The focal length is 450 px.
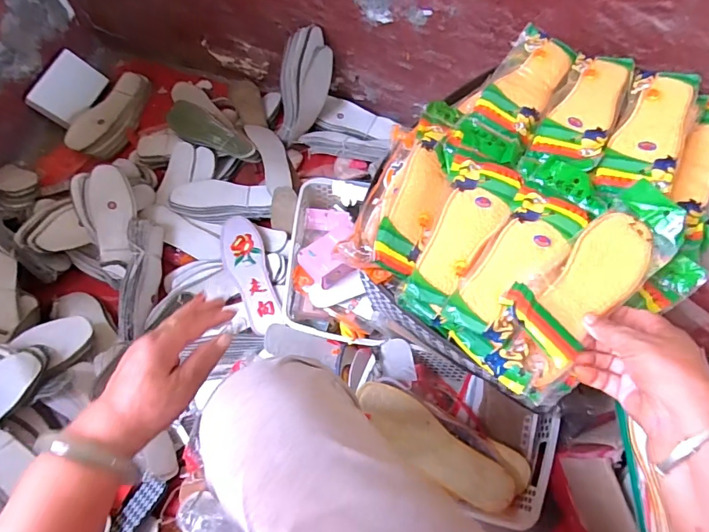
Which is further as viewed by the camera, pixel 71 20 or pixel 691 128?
pixel 71 20

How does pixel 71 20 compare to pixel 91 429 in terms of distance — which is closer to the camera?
pixel 91 429

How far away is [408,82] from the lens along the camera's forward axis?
0.920 metres

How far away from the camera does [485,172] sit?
19.96 inches

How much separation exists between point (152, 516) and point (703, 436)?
2.407 feet

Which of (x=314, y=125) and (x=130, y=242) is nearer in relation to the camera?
(x=130, y=242)

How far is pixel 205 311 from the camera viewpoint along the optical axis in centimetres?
39.1

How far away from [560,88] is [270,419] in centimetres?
52.2

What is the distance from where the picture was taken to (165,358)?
1.106ft

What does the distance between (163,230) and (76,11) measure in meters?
0.596

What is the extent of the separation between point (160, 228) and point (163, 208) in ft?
0.186

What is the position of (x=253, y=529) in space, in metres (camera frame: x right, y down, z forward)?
(-0.071, 0.186, 0.315)

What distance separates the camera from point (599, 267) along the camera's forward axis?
432 millimetres

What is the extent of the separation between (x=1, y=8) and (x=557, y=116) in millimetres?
1052

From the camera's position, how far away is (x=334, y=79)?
976 mm

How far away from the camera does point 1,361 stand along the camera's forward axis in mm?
683

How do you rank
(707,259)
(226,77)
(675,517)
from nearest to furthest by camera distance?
(675,517), (707,259), (226,77)

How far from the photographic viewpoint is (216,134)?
90.5cm

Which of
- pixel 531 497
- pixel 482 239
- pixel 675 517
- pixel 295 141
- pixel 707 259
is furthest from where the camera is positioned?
pixel 295 141

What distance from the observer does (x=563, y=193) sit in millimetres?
489

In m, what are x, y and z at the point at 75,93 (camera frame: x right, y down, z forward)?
(-0.630, -0.389, 1.007)

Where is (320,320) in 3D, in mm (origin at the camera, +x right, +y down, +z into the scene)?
(-59, 95, 777)

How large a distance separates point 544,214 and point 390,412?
373mm
